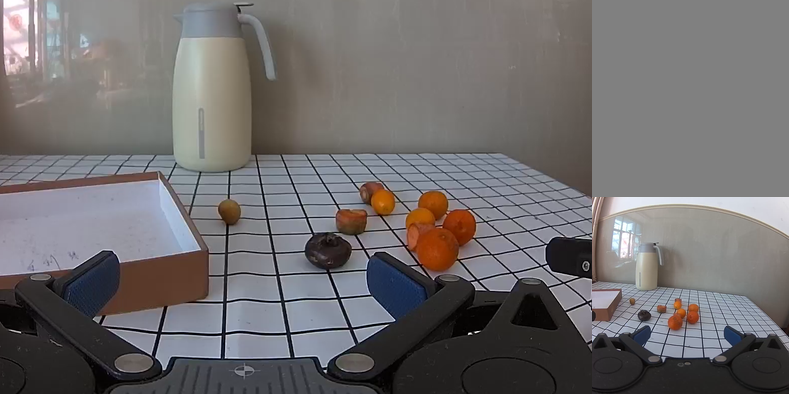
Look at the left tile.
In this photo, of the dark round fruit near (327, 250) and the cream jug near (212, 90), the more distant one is the cream jug.
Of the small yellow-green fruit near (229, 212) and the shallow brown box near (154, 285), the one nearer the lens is the shallow brown box.
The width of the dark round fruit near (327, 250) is 4 centimetres.
